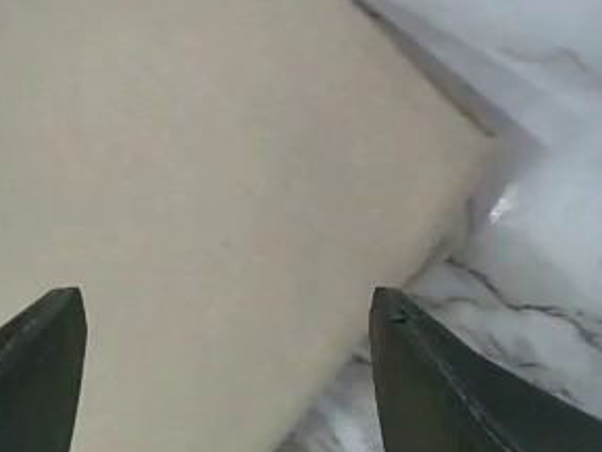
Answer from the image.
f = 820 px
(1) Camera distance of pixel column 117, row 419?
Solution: 32.9 cm
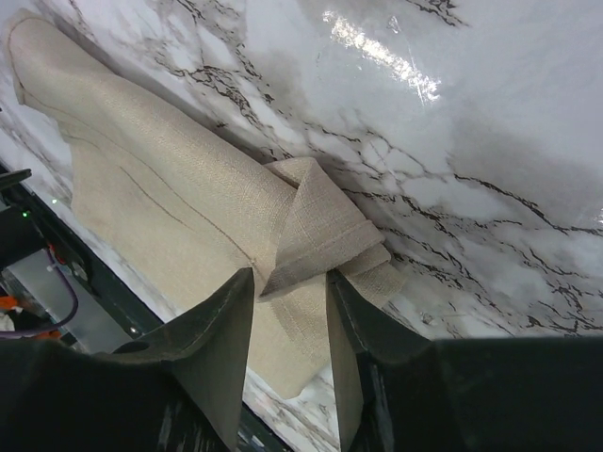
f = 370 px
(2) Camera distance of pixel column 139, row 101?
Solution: 17.9 cm
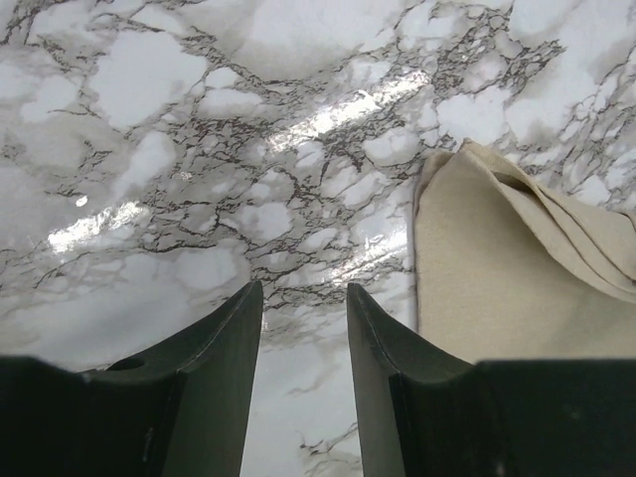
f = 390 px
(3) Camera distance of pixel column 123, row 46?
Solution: 19.0 cm
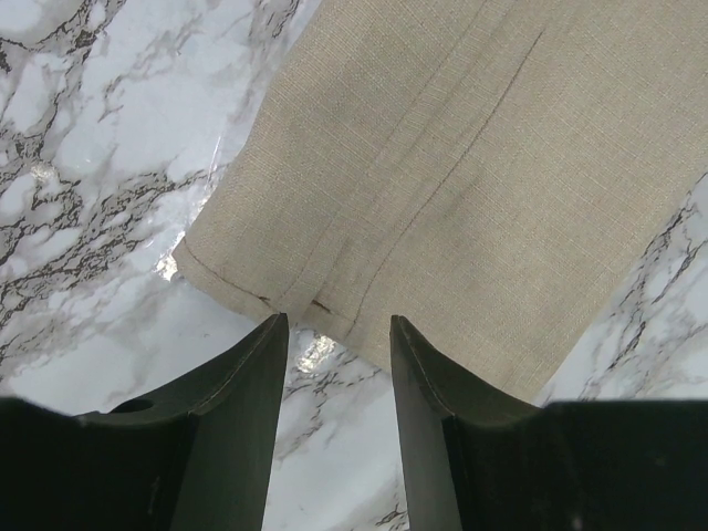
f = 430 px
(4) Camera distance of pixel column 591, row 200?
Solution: 19.5 cm
